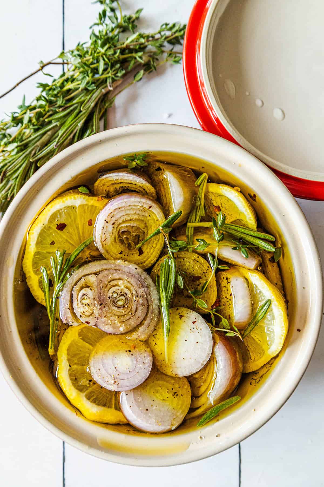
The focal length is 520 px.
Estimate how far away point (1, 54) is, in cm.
34.6
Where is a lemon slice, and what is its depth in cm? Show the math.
Location: (60, 234)
Endpoints: (27, 283), (89, 194)
Apparent size = sqrt((89 - 27)**2 + (283 - 194)**2) = 108 px
True size ~ 5.9 cm
Depth = focal length * true size / apparent size = 520 * 5.9 / 108 = 28.4 cm
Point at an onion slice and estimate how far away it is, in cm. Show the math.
Location: (111, 299)
Endpoints: (62, 289), (158, 308)
Apparent size = sqrt((158 - 62)**2 + (308 - 289)**2) = 98 px
True size ~ 5.2 cm
Depth = focal length * true size / apparent size = 520 * 5.2 / 98 = 27.6 cm
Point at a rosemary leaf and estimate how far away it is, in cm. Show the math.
Location: (217, 410)
Endpoints: (196, 424), (240, 396)
Apparent size = sqrt((240 - 196)**2 + (424 - 396)**2) = 52 px
True size ~ 2.7 cm
Depth = focal length * true size / apparent size = 520 * 2.7 / 52 = 27.0 cm
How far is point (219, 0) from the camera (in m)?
0.295
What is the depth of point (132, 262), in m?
0.284
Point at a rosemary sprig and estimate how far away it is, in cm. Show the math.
Location: (165, 275)
Endpoints: (166, 219), (166, 360)
Apparent size = 360 - 219 = 141 px
True size ~ 7.4 cm
Depth = focal length * true size / apparent size = 520 * 7.4 / 141 = 27.3 cm
